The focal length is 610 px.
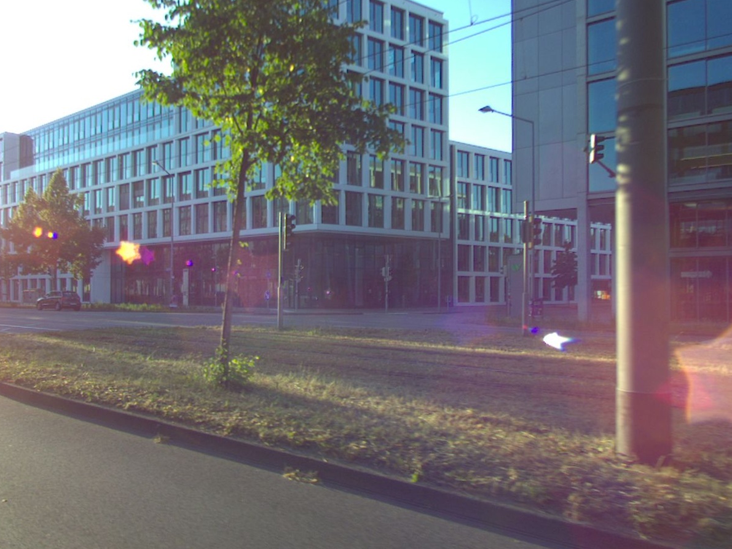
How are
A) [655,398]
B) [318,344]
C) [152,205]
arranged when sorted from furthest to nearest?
[152,205]
[318,344]
[655,398]

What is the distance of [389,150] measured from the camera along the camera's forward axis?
7.03m

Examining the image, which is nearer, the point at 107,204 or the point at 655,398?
the point at 655,398

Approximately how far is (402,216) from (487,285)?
19.4 meters

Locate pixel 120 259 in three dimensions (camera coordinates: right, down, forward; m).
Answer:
(-30.48, -1.84, 72.88)

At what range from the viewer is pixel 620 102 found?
189 inches

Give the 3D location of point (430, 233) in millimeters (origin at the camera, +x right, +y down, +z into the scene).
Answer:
(5973, -3725, 59605)

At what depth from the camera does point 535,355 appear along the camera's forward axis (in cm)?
1238

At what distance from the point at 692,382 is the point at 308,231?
43138 millimetres

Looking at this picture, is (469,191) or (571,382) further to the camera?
(469,191)

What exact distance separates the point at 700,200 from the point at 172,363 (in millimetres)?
36335

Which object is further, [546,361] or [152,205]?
[152,205]

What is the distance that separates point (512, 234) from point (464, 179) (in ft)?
34.7

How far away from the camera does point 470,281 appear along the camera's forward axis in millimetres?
71004

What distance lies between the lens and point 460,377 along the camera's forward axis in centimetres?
924

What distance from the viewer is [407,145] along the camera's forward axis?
716cm

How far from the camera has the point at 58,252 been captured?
4888 cm

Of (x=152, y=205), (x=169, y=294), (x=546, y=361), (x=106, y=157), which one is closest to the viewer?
(x=546, y=361)

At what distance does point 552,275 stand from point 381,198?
2659cm

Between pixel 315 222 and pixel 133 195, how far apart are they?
26.6m

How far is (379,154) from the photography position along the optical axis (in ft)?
23.3

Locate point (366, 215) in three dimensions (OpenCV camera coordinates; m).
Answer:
(-0.07, -4.99, 54.06)

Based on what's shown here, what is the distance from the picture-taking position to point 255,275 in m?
57.0
